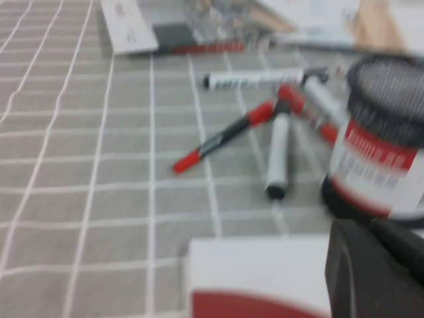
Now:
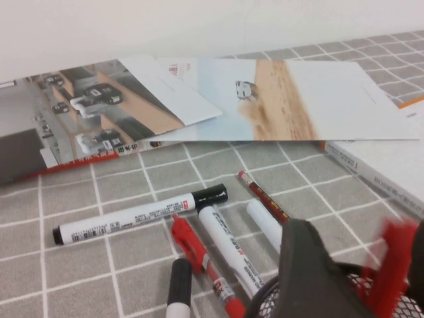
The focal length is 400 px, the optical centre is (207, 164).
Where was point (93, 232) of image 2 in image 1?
[230, 83]
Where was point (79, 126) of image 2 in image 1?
[218, 23]
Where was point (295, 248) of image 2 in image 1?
on the gripper
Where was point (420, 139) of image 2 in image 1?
out of view
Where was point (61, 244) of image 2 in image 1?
[207, 88]
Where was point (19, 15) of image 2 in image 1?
out of view
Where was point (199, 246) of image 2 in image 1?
[304, 97]
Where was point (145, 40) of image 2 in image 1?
out of view
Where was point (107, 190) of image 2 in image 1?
[236, 65]
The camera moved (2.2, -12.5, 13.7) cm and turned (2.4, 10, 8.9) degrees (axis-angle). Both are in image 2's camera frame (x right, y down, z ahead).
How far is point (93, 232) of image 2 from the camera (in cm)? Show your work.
Match in image 1: (230, 83)
Lens distortion: small
Corrected for the turn = (230, 83) rotated by (-2.4, -10, -8.9) degrees = (149, 103)
Parallax in y = 103 - 232 = -129 px
Pixels from centre = 103 - 164 = -61 px
Depth = (focal length · move down - pixels from centre · move ahead) / parallax = (400 · (-12.5) - (-61) · 13.7) / (-129) = (-5000 - (-835.7)) / (-129) = -4164.3 / (-129) = 32.3 cm
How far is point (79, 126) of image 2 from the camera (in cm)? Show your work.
Match in image 1: (218, 23)
Lens distortion: small
Corrected for the turn = (218, 23) rotated by (-2.4, -10, -8.9) degrees = (128, 45)
Parallax in y = 45 - 126 = -81 px
Pixels from centre = 45 - 164 = -119 px
Depth = (focal length · move down - pixels from centre · move ahead) / parallax = (400 · (-12.5) - (-119) · 13.7) / (-81) = (-5000 - (-1630.3)) / (-81) = -3369.7 / (-81) = 41.6 cm
